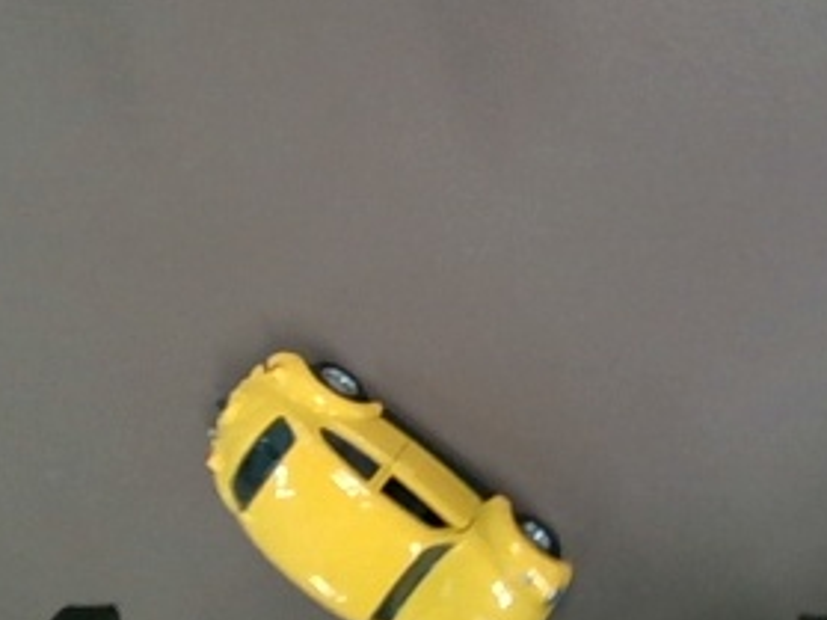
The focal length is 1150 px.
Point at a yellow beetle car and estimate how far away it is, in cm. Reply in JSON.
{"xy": [428, 559], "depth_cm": 29.6}
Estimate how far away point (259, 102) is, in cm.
31.9
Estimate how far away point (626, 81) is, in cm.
30.6
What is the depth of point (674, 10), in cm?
30.2
